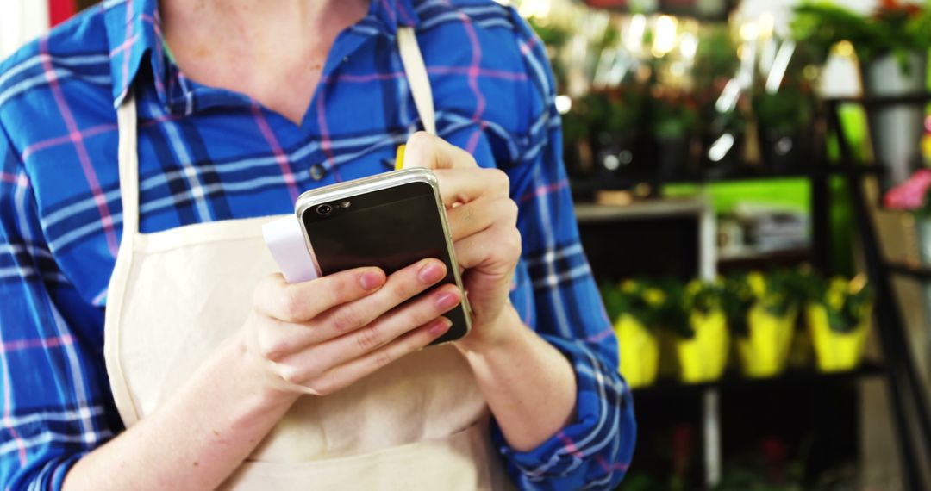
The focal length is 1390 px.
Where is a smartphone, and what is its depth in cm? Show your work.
Pixel: (383, 230)
Edge pixels: (304, 193), (457, 267)
Apparent size = sqrt((457 - 304)^2 + (267 - 193)^2) = 170 px
Real size ≈ 9.1 cm
Distance from the camera = focal length * real size / apparent size = 1390 * 9.1 / 170 = 74.4 cm
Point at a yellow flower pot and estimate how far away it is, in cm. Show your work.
Pixel: (766, 342)
Edge pixels: (753, 377), (790, 308)
Apparent size = sqrt((790 - 753)^2 + (377 - 308)^2) = 78 px
Real size ≈ 11.6 cm
Distance from the camera = focal length * real size / apparent size = 1390 * 11.6 / 78 = 206.7 cm
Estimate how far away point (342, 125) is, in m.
0.922
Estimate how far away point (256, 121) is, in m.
0.906
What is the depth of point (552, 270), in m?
0.975
